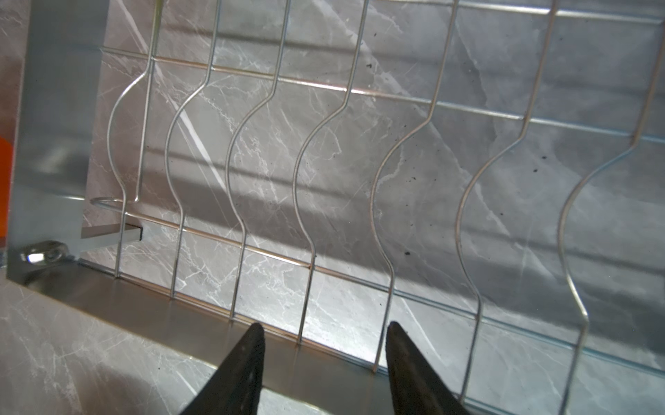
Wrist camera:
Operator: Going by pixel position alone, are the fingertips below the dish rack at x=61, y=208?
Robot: Yes.
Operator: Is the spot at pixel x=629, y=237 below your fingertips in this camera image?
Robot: No.
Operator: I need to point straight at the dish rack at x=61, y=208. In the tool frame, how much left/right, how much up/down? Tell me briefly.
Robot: It's 15.1 cm to the left and 2.6 cm up.
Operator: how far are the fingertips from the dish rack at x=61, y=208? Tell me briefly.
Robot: Roughly 16.2 cm.
